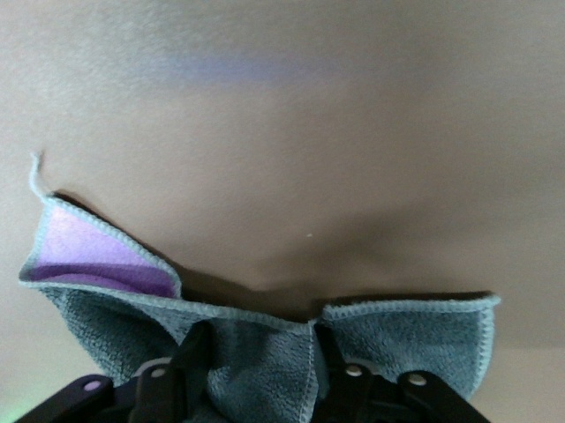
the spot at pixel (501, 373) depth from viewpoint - 14 cm
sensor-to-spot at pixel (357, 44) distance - 9 cm
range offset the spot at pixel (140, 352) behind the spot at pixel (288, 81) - 6 cm
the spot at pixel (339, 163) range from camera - 11 cm
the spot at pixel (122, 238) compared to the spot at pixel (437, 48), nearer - the spot at pixel (437, 48)
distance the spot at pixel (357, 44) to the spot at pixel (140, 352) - 15 cm
